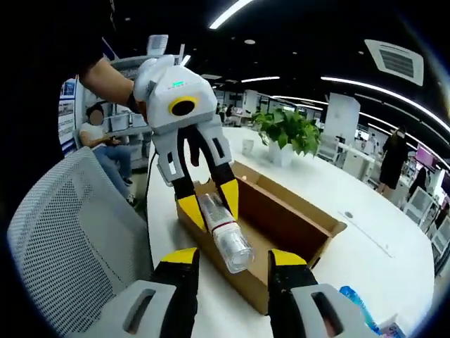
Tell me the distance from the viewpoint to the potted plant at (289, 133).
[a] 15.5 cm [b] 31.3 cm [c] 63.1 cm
[c] 63.1 cm

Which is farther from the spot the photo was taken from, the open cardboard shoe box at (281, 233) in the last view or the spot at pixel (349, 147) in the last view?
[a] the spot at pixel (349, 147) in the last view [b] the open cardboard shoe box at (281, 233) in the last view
[a] the spot at pixel (349, 147) in the last view

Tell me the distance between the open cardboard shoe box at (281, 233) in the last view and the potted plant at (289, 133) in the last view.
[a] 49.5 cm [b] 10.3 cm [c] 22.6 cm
[a] 49.5 cm

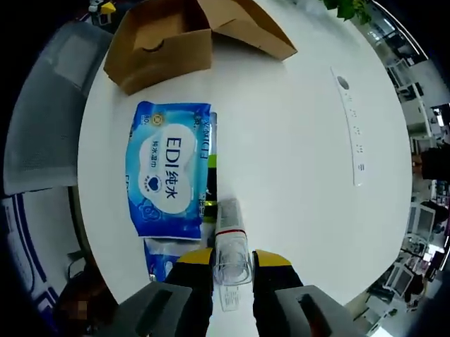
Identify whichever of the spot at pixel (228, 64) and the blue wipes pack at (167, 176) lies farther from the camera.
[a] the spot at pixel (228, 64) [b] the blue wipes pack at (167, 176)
[a] the spot at pixel (228, 64)

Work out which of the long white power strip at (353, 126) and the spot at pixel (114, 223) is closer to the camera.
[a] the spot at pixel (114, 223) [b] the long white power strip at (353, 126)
[a] the spot at pixel (114, 223)

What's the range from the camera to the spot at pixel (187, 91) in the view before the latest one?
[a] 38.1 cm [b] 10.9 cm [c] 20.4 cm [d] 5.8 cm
[b] 10.9 cm

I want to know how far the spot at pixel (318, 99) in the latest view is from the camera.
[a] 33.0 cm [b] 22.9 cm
[b] 22.9 cm

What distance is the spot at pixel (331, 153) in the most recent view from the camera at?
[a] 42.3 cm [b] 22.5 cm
[b] 22.5 cm

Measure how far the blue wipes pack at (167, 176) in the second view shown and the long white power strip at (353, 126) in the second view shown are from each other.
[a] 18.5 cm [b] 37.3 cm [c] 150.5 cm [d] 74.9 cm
[b] 37.3 cm

